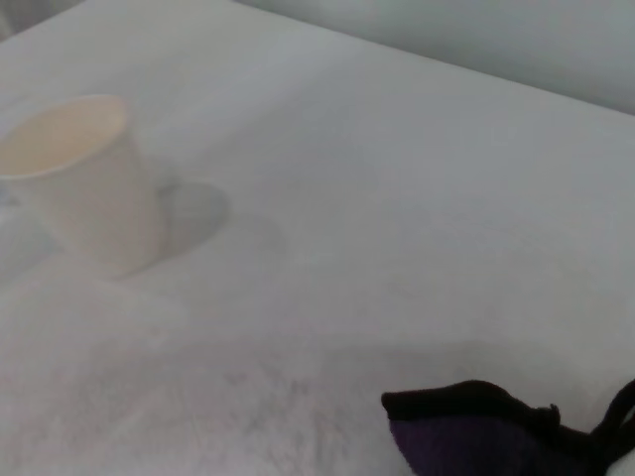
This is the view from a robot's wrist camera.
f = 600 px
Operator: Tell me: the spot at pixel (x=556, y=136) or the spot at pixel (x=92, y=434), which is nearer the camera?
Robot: The spot at pixel (x=92, y=434)
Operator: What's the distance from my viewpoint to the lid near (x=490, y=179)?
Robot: No lid visible
